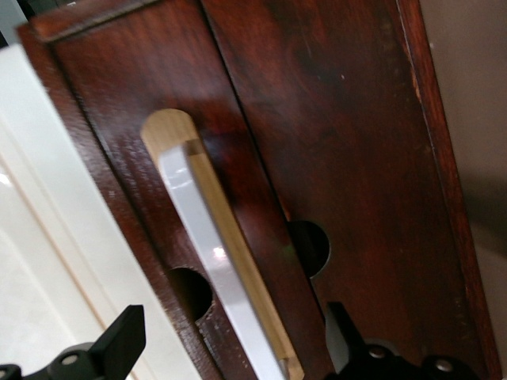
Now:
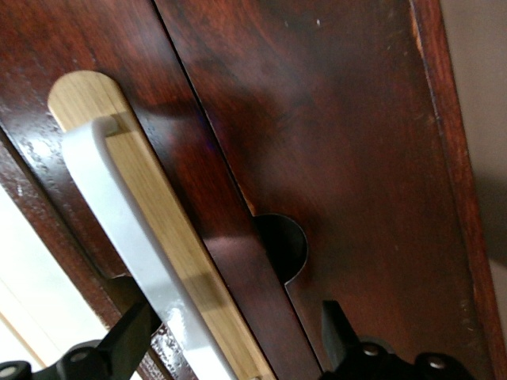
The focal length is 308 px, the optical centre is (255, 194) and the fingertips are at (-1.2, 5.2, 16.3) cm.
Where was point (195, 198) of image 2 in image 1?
[243, 206]
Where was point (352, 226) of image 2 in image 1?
[365, 231]
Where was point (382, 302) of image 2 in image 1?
[389, 296]
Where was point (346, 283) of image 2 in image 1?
[360, 279]
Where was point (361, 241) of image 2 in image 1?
[373, 244]
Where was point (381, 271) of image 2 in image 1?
[388, 269]
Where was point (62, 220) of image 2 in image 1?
[140, 220]
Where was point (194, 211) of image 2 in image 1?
[242, 216]
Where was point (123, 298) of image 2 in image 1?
[178, 285]
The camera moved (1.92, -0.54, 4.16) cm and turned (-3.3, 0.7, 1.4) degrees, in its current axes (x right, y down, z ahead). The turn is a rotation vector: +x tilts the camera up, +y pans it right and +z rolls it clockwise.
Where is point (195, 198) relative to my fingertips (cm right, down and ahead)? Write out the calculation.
Match in image 1: (243, 206)
Lens distortion: small
Without the rotation = (243, 206) rotated by (3.3, -0.7, -1.4) degrees = (239, 189)
Parallax in x = 239 - 195 = 44 px
Pixels from centre = 239 - 255 = -16 px
Depth = (focal length * move right - pixels from centre * move ahead) / parallax = (308 * 1.92 - (-16) * 4.16) / 44 = (591.36 - (-66.56)) / 44 = 657.92 / 44 = 15.0 cm
Right of the camera = (x - centre x) * depth / focal length = (195 - 255) * 15.0 / 308 = -2.9 cm
Down from the camera = (y - centre y) * depth / focal length = (198 - 194) * 15.0 / 308 = 0.2 cm
From the fingertips = (right, down, depth) - fingertips = (-2.9, 0.2, 15.0) - (-1.2, 5.2, 16.3) = (-1.7, -5.0, -1.3) cm
Is that point where the fingertips would close? no
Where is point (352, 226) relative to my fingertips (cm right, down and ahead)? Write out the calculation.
Match in image 1: (365, 231)
Lens distortion: small, but the shift is too small to rely on once the turn is undone
Depth by eye: about 15.9 cm
Right of the camera = (x - centre x) * depth / focal length = (352 - 255) * 15.9 / 308 = 5.0 cm
Down from the camera = (y - centre y) * depth / focal length = (226 - 194) * 15.9 / 308 = 1.7 cm
From the fingertips = (right, down, depth) - fingertips = (5.0, 1.7, 15.9) - (-1.2, 5.2, 16.3) = (6.2, -3.5, -0.4) cm
Is that point where the fingertips would close? no
